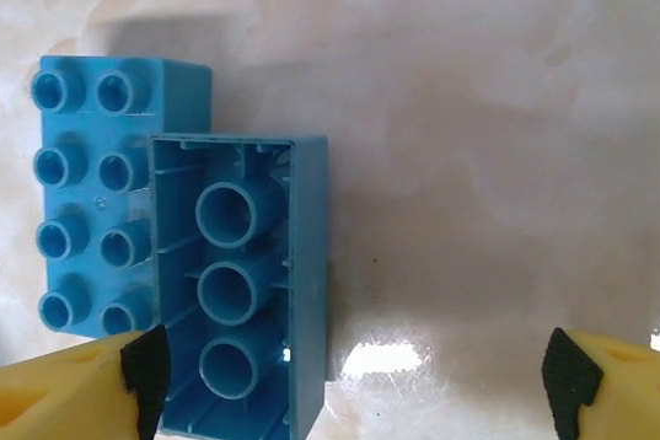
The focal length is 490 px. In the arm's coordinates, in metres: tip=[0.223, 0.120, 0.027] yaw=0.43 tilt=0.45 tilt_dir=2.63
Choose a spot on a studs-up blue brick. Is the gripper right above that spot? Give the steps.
Studs-up blue brick: at (101, 105)
Going straight down, the gripper lands at: (377, 317)
Offset right in the image ≈ -0.051 m
Offset up in the image ≈ 0.049 m
Image right, in the arm's axes = (cos(yaw), sin(yaw)) = (cos(0.43), sin(0.43)) = (0.909, 0.417)
Image up, in the arm's axes = (-sin(yaw), cos(yaw)) = (-0.417, 0.909)
Move = offset right × image right + offset up × image up = -0.051 × (0.909, 0.417) + 0.049 × (-0.417, 0.909) = (-0.067, 0.023) m
Target = tip + move = (0.223, 0.120) + (-0.067, 0.023) = (0.156, 0.143) m
Length of the move = √((-0.067)² + 0.023²) = 0.071 m
Lined up (within 0.02 m)? 0.071 ≥ 0.02, so no
